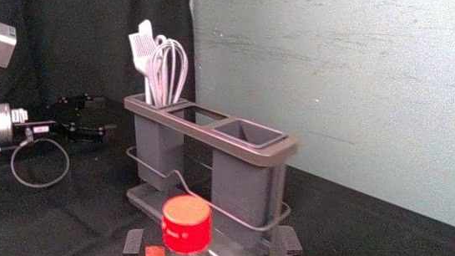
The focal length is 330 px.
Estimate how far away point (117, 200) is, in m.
0.503
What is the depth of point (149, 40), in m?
0.423
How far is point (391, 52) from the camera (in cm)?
69.8
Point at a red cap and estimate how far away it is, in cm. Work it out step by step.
Pixel: (185, 225)
Edges: (186, 195), (186, 253)
Size in the image = 253 − 195 = 58 px
Physical size ≈ 3.4 cm
Distance = focal length × physical size / size in the image = 330 × 3.4 / 58 = 19.3 cm
